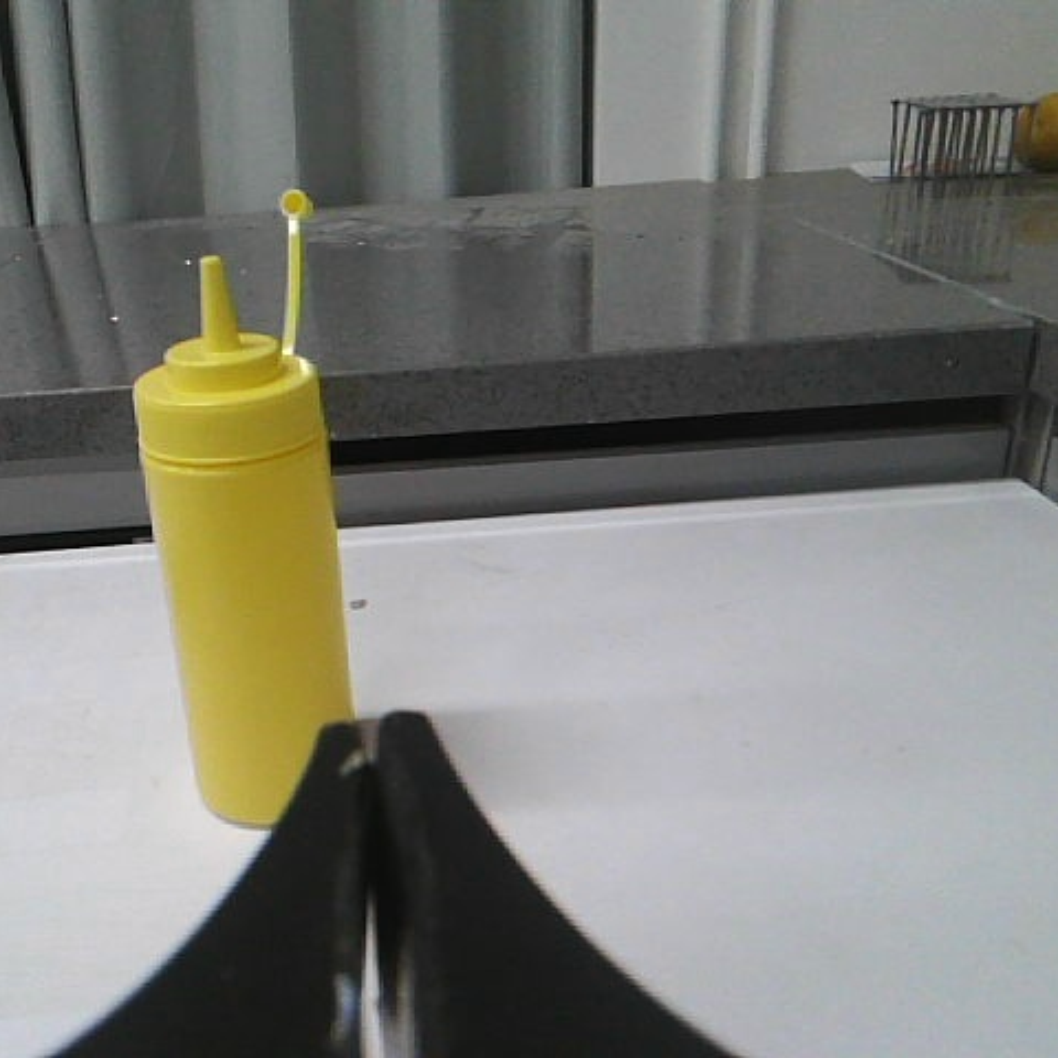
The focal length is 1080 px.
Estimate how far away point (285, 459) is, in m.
0.343
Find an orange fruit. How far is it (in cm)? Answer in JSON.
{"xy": [1052, 131], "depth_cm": 97.8}
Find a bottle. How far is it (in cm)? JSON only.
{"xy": [243, 574], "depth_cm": 35.3}
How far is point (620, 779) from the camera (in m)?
0.405
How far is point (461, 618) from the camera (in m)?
0.522
